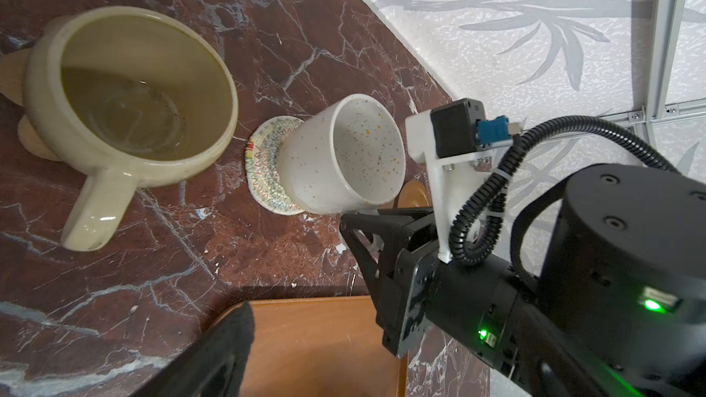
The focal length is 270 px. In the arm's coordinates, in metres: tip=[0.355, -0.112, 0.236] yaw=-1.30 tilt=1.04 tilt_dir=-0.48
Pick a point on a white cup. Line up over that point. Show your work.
White cup: pixel (365, 180)
Spot straight below the gripper: (181, 268)
Error right in the image ≈ 0.123 m
Error up in the image ≈ 0.078 m
Image right, in the arm's axes = (cos(yaw), sin(yaw)) = (cos(-1.30), sin(-1.30)) = (0.267, -0.964)
Image up, in the arm's axes = (-sin(yaw), cos(yaw)) = (0.964, 0.267)
Move = error right × image right + error up × image up = 0.123 × (0.267, -0.964) + 0.078 × (0.964, 0.267) = (0.108, -0.098) m
New position = tip + move = (0.355, -0.112) + (0.108, -0.098) = (0.463, -0.210) m
Distance to move = √(0.108² + (-0.098)²) = 0.146 m
Lined up already (within 0.02 m)? 0.146 ≥ 0.02, so no
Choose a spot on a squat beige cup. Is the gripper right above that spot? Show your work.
Squat beige cup: pixel (130, 93)
Spot straight below the gripper: (181, 268)
Error right in the image ≈ -0.054 m
Error up in the image ≈ 0.128 m
Image right, in the arm's axes = (cos(yaw), sin(yaw)) = (cos(-1.30), sin(-1.30)) = (0.267, -0.964)
Image up, in the arm's axes = (-sin(yaw), cos(yaw)) = (0.964, 0.267)
Move = error right × image right + error up × image up = -0.054 × (0.267, -0.964) + 0.128 × (0.964, 0.267) = (0.109, 0.086) m
New position = tip + move = (0.355, -0.112) + (0.109, 0.086) = (0.464, -0.026) m
Distance to move = √(0.109² + 0.086²) = 0.139 m
Lined up (within 0.02 m)? 0.139 ≥ 0.02, so no
